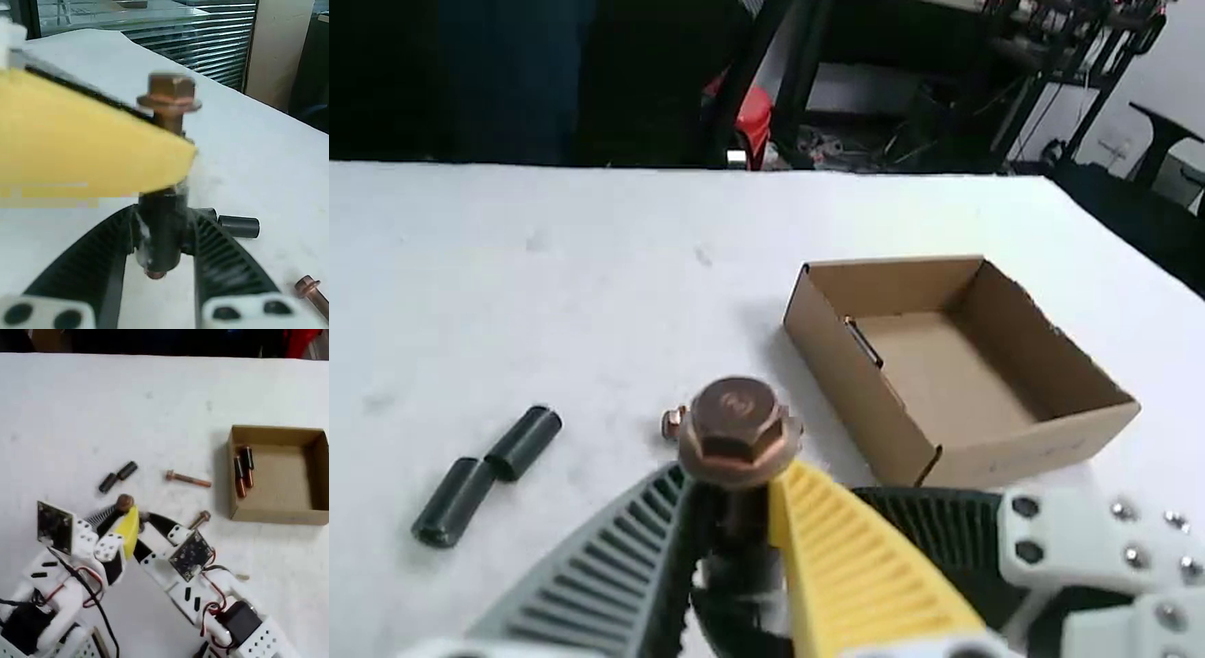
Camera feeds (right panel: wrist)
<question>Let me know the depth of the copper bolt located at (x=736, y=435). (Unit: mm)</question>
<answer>105</answer>
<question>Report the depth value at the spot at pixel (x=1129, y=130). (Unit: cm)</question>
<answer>216.8</answer>
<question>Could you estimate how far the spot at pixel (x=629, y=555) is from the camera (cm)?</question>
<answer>9.1</answer>
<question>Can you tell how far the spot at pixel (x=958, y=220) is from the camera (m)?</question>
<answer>0.590</answer>
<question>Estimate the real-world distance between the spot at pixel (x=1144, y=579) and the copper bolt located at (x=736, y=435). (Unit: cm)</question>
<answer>8.0</answer>
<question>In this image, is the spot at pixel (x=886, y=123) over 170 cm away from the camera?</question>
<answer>Yes.</answer>
